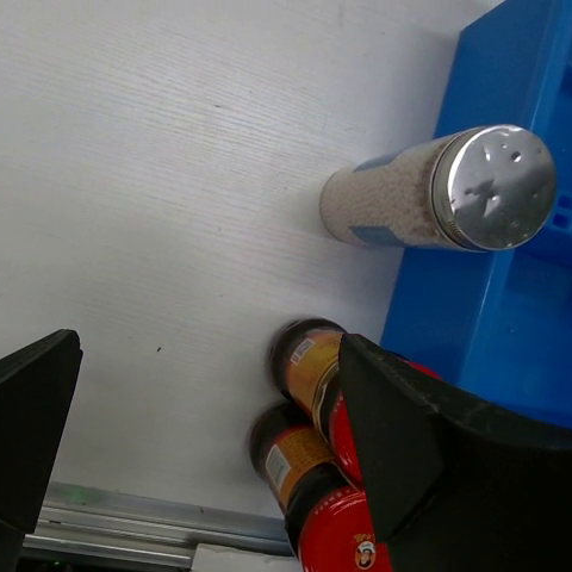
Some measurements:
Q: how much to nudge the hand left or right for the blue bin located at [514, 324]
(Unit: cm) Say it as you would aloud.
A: right: twenty-five centimetres
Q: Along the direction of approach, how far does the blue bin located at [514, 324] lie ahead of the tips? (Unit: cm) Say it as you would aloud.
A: fifteen centimetres
